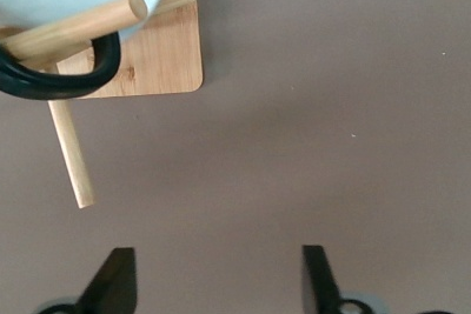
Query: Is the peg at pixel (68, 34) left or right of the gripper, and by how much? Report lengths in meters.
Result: Close to 0.050 m to the left.
